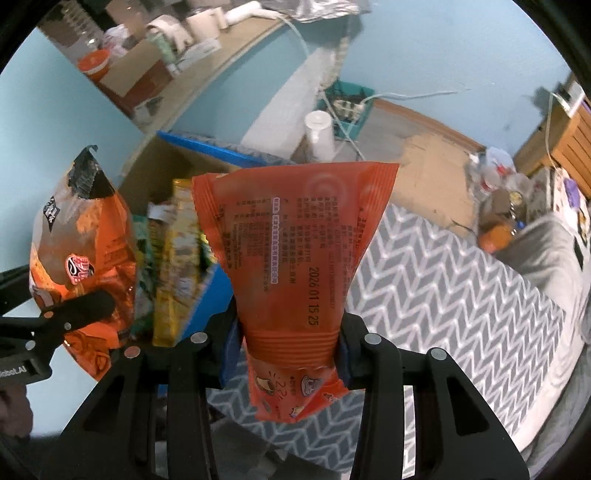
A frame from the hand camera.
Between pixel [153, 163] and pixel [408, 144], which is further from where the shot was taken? pixel [408, 144]
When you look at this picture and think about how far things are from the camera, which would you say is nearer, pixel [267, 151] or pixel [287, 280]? pixel [287, 280]
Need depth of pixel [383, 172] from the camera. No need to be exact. 9 centimetres
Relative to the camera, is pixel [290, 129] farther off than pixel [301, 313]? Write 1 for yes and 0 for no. 1
